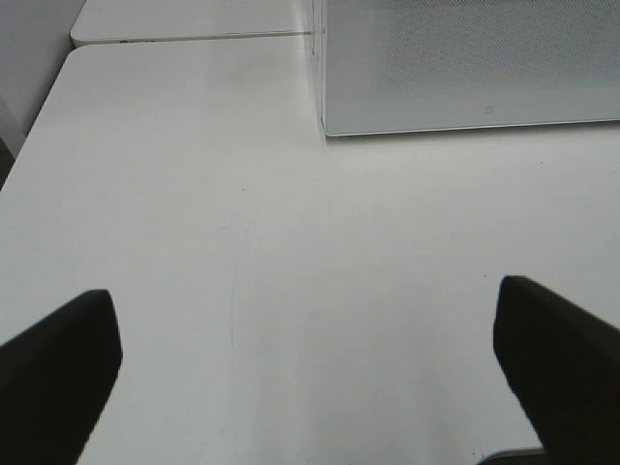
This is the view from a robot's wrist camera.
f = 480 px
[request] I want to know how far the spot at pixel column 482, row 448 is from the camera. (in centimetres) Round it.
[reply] 33 centimeters
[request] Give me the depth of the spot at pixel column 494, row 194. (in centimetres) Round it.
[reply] 48 centimeters
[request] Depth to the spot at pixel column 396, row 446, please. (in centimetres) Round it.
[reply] 33 centimeters
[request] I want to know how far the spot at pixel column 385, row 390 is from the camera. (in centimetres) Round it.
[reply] 35 centimeters
